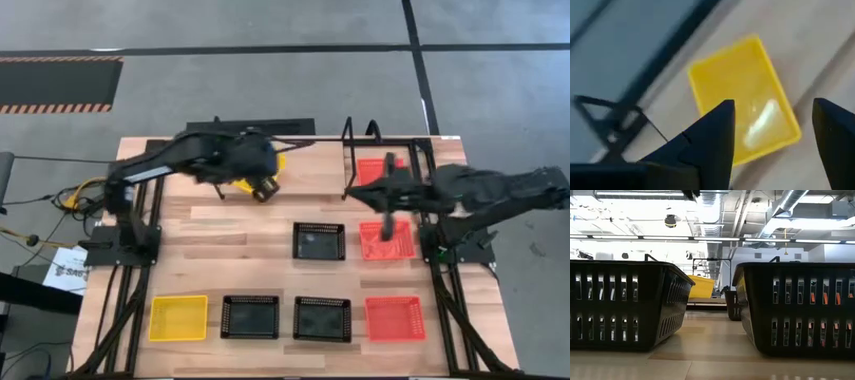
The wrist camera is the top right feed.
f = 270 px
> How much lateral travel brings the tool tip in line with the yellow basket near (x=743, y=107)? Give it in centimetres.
1.9 centimeters left
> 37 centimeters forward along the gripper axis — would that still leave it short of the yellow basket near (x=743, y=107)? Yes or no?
no
